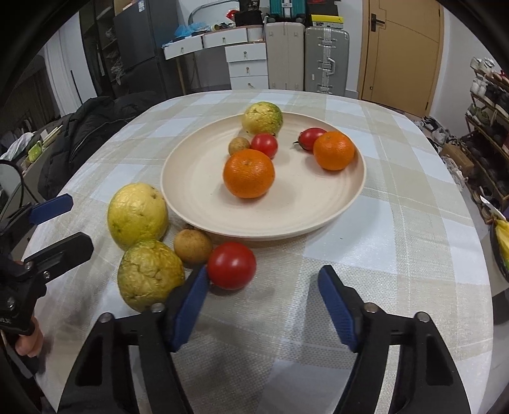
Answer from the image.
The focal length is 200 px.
Question: Which statement about distance from the camera is true: the small brown fruit at <237, 144> is nearer or the red tomato at <232, 263> is nearer?
Answer: the red tomato is nearer

Question: Suppose the gripper picks items starting from the bottom of the frame and working up. Which of the red tomato at <232, 263> or the small brown fruit at <237, 144> does it pick first?
Answer: the red tomato

